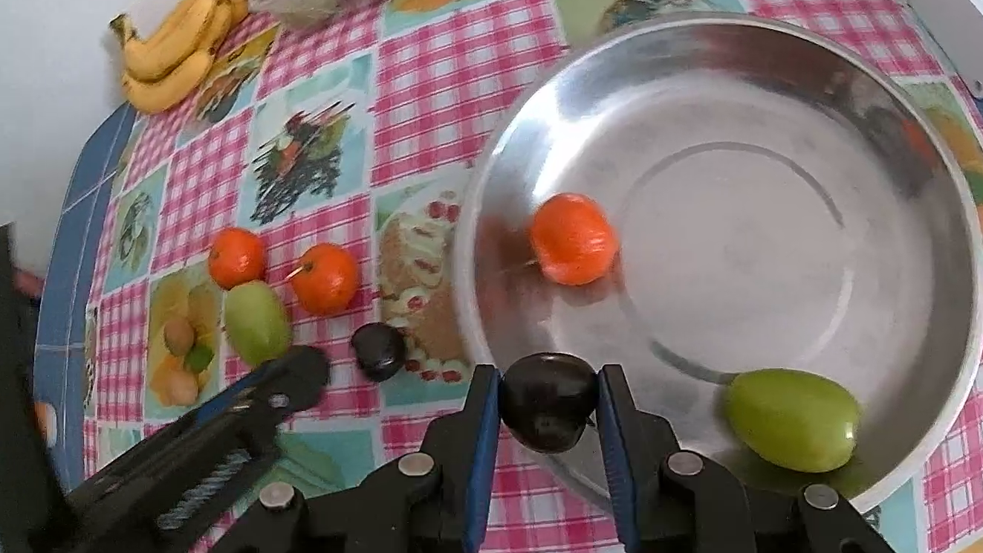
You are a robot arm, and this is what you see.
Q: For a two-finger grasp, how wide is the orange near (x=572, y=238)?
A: 0.031 meters
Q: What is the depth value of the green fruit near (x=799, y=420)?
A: 0.131 meters
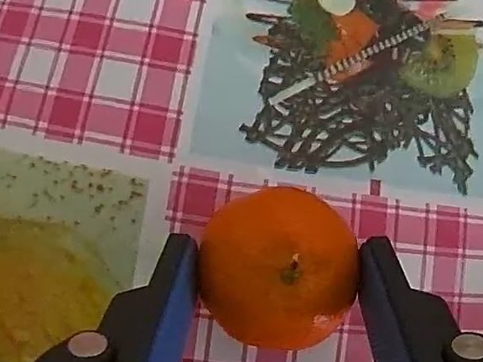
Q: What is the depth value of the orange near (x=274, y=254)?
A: 0.106 meters
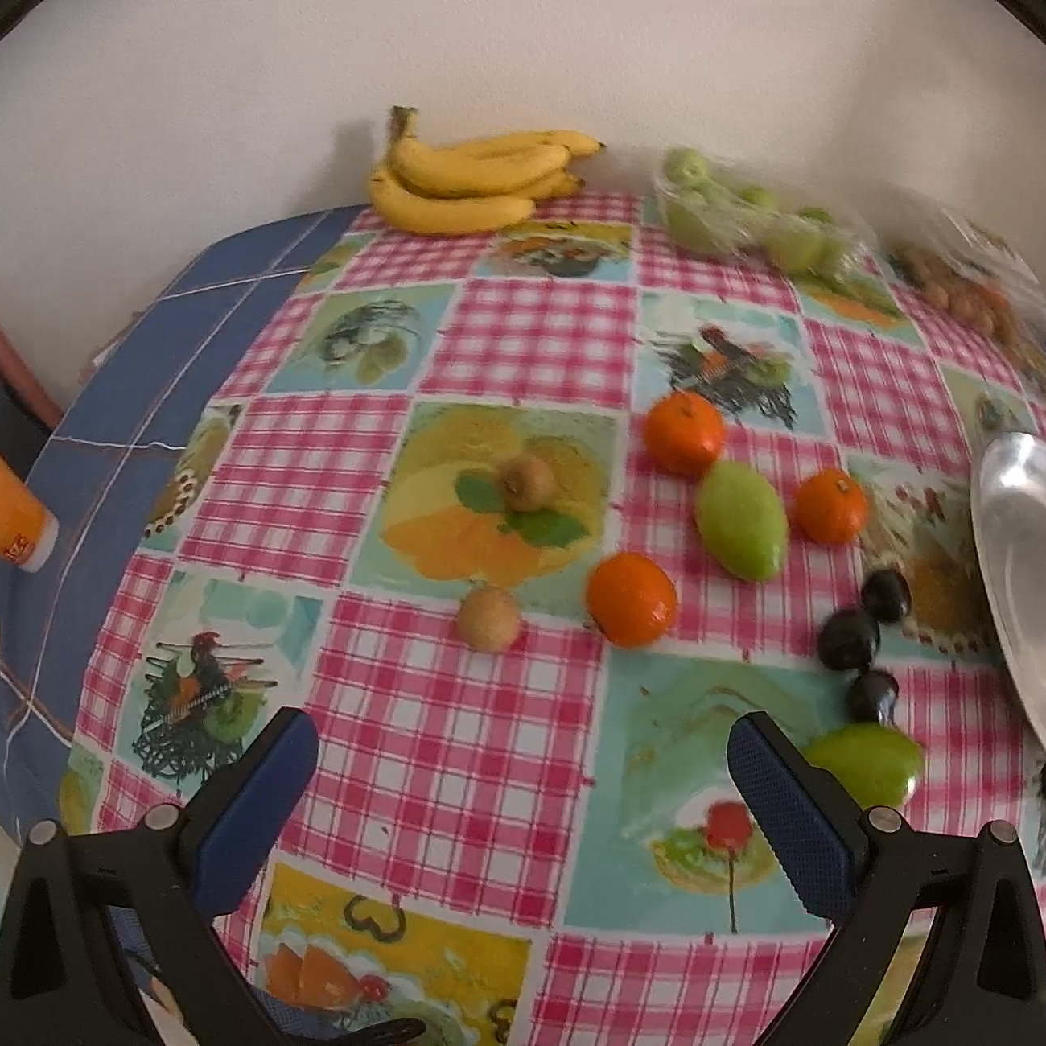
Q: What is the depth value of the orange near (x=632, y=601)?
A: 0.173 meters
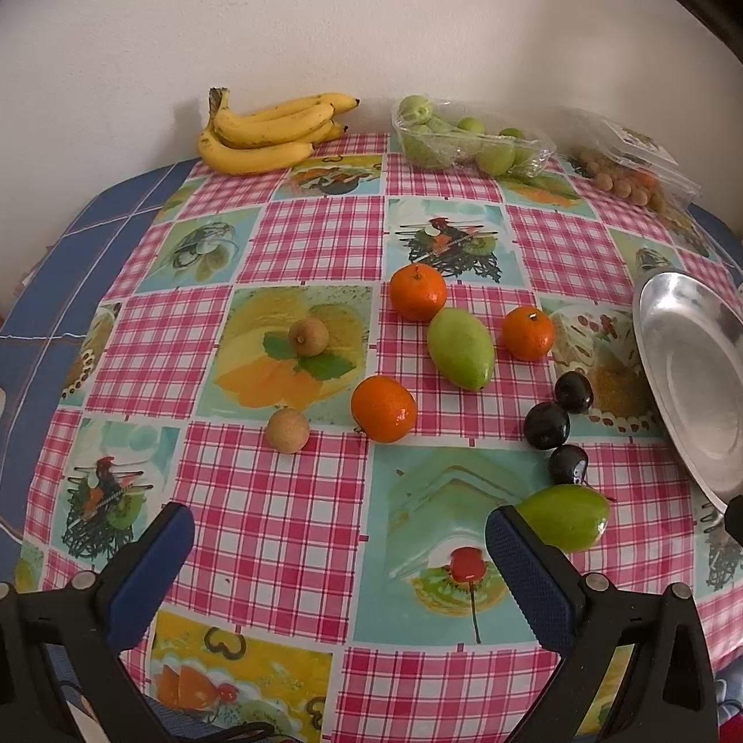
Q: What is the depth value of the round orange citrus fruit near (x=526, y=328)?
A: 0.190 meters
